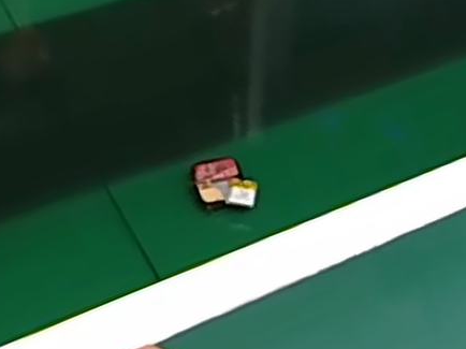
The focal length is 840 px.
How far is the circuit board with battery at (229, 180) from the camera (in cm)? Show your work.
Edges: (193, 184), (257, 184)
Physical size ~ 4.8 cm
Apparent size = 257 - 193 = 64 px
Distance from the camera = focal length * physical size / apparent size = 840 * 4.8 / 64 = 63.0 cm
